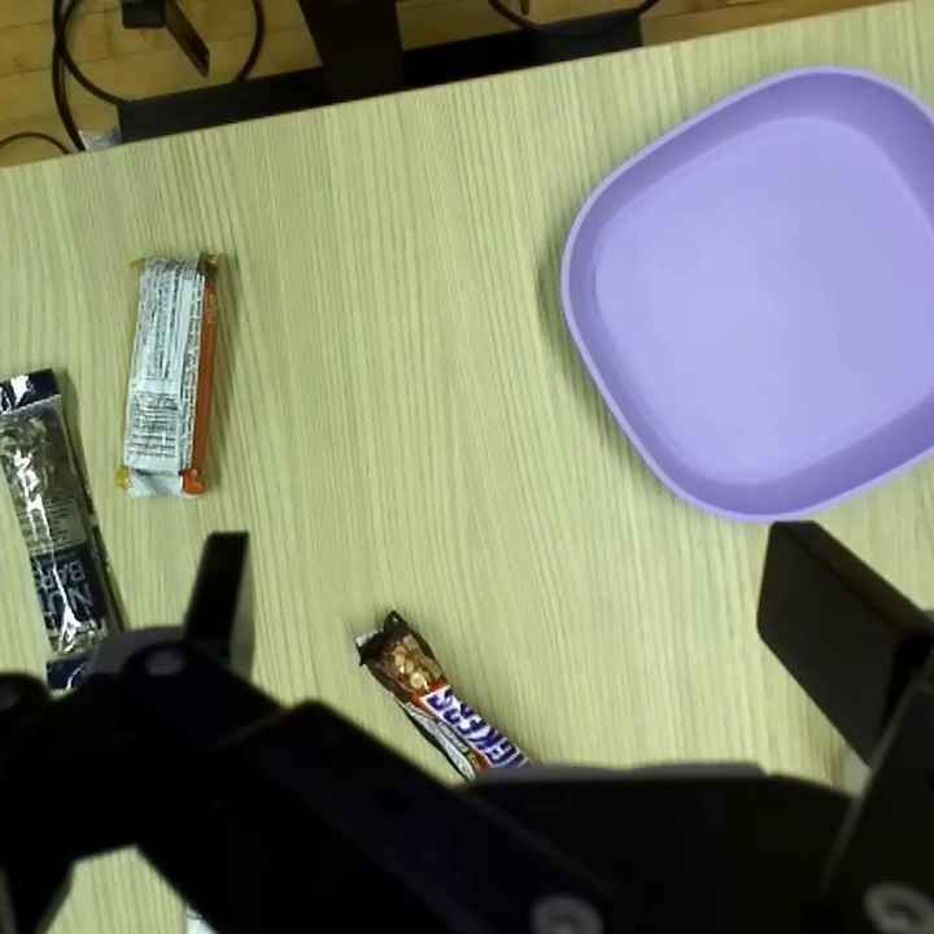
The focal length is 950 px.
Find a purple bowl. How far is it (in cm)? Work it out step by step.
Position in the image: (775, 297)
Edges: (692, 118), (898, 476)
Span in pixels = √((898 − 692)² + (476 − 118)²) = 413 px
Physical span ≈ 19.0 cm
Distance from the camera = focal length × physical span / span in pixels = 950 × 19.0 / 413 = 43.7 cm
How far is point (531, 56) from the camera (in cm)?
110.0
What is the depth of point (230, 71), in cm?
118.2
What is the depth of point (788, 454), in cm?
46.2
